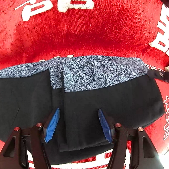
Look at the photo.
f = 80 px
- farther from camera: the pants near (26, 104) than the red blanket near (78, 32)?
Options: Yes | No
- No
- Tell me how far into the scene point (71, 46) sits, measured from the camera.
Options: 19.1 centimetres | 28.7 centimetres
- 19.1 centimetres
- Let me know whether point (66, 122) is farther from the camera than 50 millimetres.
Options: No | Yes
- Yes
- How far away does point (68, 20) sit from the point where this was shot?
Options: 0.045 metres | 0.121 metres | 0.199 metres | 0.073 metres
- 0.121 metres
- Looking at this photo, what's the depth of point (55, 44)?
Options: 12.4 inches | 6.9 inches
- 6.9 inches
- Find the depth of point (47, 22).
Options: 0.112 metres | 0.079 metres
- 0.112 metres
